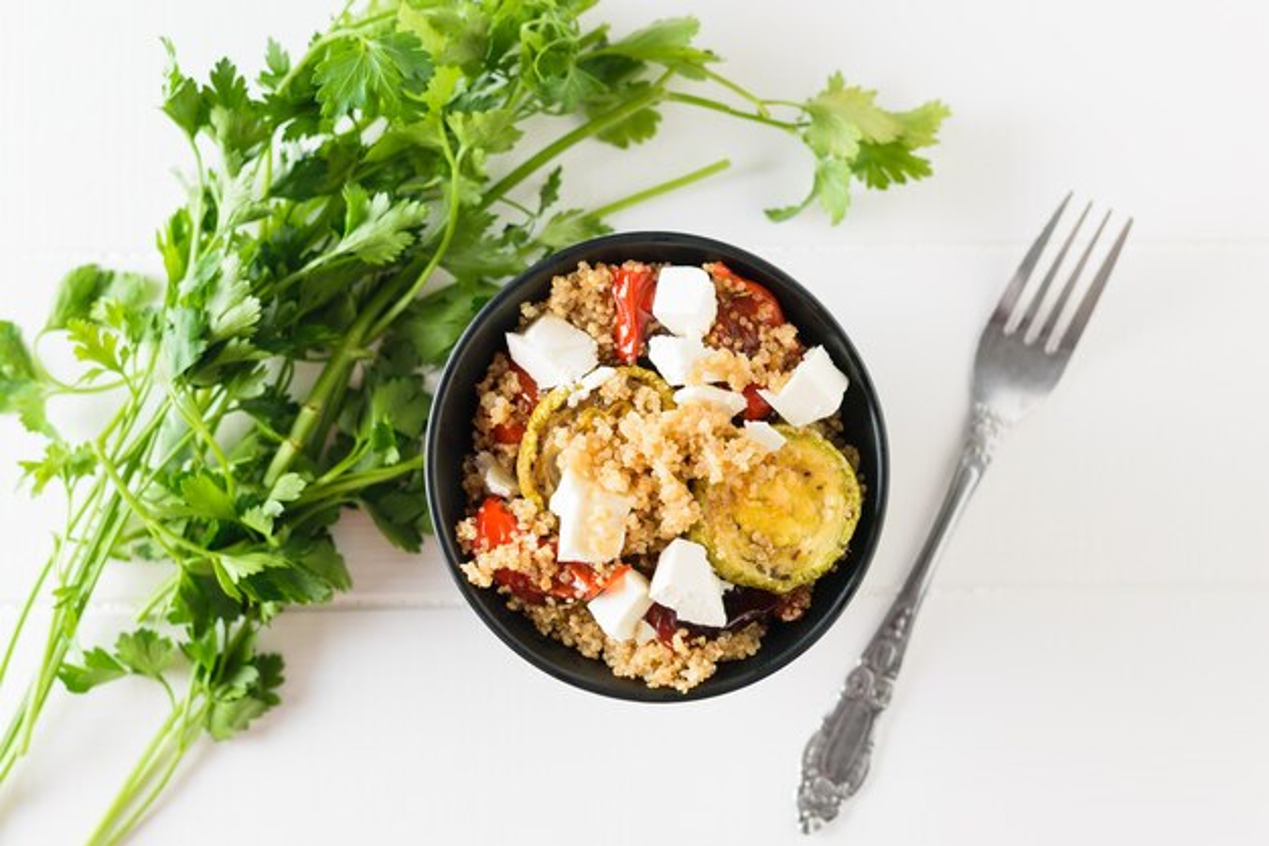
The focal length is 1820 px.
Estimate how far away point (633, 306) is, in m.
0.449
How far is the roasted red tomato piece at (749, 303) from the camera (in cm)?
45.3
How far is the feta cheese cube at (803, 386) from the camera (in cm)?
44.0
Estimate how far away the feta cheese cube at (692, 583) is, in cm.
42.5
